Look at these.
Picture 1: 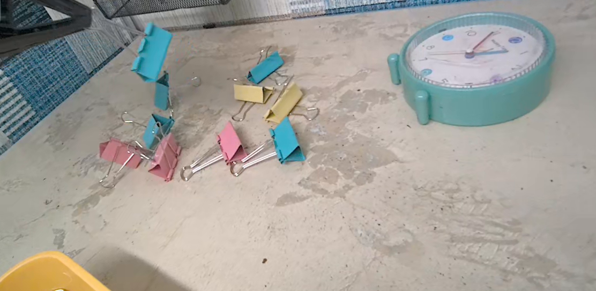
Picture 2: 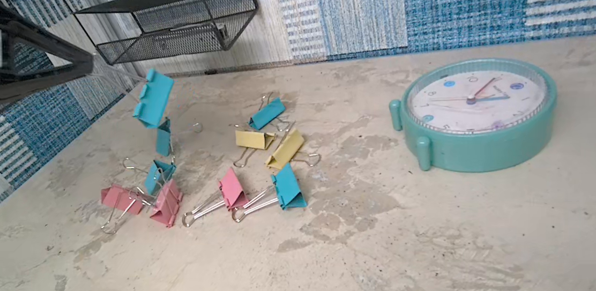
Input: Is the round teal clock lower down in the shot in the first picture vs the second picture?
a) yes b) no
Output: b) no
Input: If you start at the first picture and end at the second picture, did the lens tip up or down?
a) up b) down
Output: a) up
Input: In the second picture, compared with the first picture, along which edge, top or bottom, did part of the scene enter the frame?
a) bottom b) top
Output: b) top
